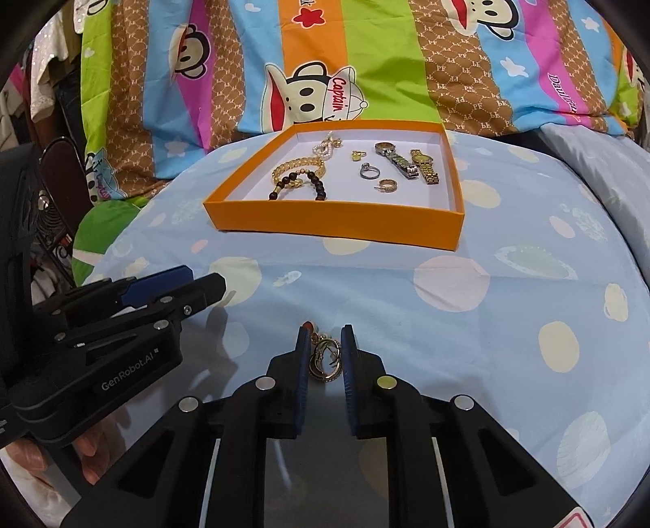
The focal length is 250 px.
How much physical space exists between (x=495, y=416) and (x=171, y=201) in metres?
0.413

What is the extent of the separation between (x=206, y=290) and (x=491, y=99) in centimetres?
48.1

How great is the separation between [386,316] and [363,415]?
0.075 metres

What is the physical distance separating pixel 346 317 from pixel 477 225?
12.6cm

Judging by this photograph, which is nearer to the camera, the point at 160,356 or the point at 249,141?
the point at 160,356

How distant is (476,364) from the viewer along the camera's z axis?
0.106 metres

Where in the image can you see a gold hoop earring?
(325, 359)

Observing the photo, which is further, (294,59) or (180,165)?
(180,165)

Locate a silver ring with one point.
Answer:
(369, 172)

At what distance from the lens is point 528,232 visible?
15.2cm

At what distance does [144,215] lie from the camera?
0.993 feet

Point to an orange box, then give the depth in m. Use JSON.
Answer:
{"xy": [333, 221], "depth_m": 0.170}

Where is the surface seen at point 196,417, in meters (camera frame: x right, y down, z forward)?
(-0.037, 0.042, 0.057)

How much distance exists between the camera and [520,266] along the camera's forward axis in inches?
5.34

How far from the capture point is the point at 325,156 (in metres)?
0.277

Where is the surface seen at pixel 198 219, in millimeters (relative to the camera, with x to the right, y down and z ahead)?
(-141, -59, 247)

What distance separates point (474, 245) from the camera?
155 millimetres

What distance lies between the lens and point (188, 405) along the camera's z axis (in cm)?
6.0

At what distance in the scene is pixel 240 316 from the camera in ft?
0.505

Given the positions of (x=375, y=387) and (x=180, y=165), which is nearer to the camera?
(x=375, y=387)
